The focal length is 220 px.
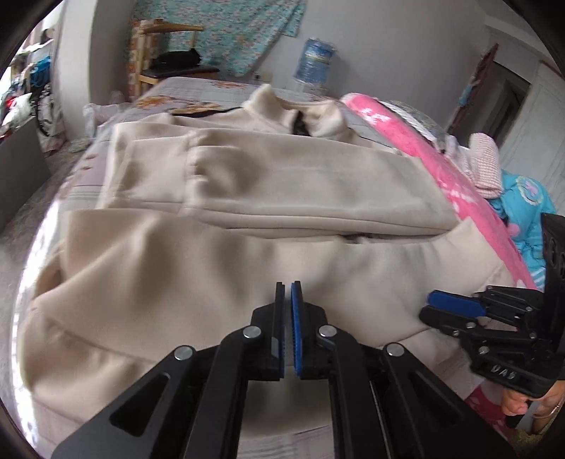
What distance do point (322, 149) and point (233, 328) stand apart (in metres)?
0.241

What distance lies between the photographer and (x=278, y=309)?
3.81 inches

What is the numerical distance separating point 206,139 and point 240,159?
0.143ft

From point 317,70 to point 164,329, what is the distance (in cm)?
187.3

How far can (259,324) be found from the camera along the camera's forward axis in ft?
0.288

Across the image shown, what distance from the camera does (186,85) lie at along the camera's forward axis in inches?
16.31

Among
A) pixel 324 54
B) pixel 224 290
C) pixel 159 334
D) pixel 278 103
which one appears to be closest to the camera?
pixel 159 334

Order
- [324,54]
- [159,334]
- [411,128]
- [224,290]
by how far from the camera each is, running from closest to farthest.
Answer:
[159,334]
[224,290]
[411,128]
[324,54]

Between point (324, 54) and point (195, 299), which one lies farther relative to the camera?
point (324, 54)

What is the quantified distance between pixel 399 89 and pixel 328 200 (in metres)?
2.441

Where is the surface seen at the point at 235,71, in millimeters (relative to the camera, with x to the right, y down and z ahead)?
(-382, -1343, 1342)

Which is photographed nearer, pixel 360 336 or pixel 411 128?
pixel 360 336

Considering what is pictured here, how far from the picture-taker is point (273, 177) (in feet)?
0.701

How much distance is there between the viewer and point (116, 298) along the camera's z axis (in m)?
0.090

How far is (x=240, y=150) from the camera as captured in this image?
0.214m

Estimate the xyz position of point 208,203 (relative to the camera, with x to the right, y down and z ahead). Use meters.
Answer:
(-0.054, -0.025, 0.150)

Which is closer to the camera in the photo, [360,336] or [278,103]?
[360,336]

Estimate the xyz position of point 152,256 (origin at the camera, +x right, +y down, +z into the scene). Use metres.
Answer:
(-0.075, 0.011, 0.108)

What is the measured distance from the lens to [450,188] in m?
0.364

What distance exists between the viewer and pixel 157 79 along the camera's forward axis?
724 mm

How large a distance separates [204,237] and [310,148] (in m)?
0.191

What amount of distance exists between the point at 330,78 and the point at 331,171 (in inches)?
76.09

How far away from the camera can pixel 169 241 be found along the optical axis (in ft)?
0.386
